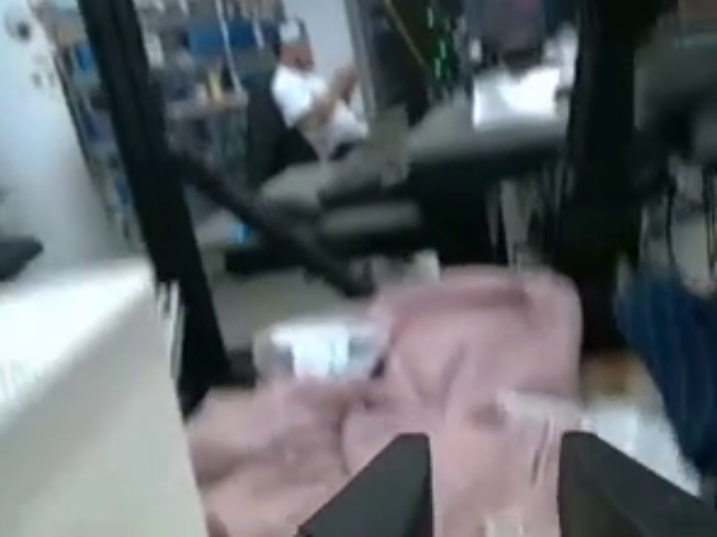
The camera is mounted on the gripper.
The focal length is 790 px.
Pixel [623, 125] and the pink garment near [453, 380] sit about 8.6 inches from each other.
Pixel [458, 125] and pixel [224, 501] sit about 32.8 inches from each other.
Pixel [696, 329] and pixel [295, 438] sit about 11.0 inches from each other.
